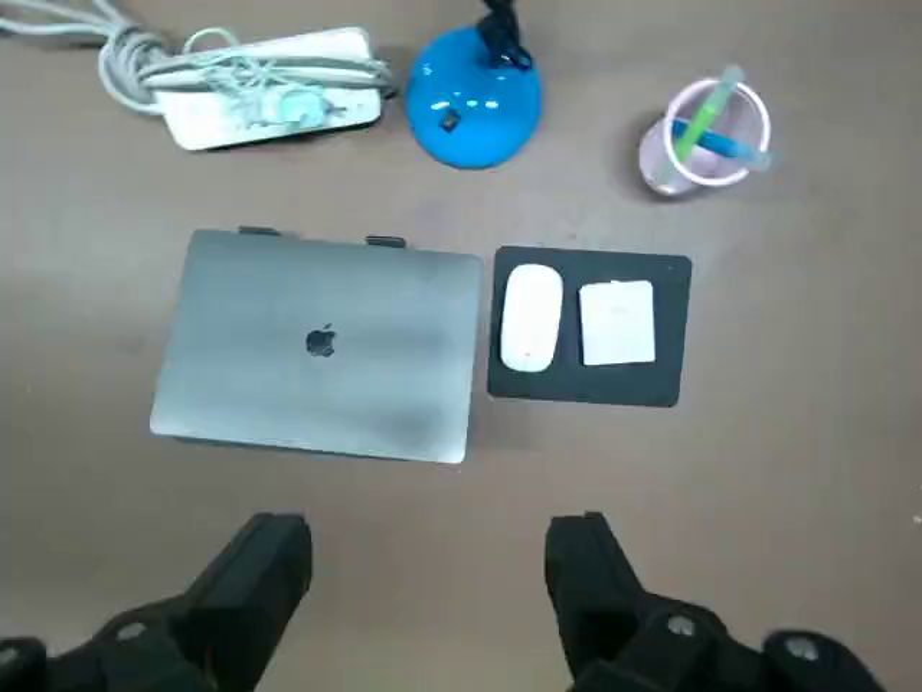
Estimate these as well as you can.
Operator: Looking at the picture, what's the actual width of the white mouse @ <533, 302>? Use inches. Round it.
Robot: roughly 2 inches
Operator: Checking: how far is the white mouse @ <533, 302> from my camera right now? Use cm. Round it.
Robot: About 58 centimetres.
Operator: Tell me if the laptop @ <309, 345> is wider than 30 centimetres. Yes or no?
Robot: no
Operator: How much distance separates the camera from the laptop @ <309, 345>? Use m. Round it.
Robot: About 0.55 metres from the camera.
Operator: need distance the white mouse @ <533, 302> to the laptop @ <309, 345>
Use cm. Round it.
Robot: About 23 centimetres, straight-line.
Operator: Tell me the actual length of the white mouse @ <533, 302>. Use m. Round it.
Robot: My estimate is 0.11 metres.
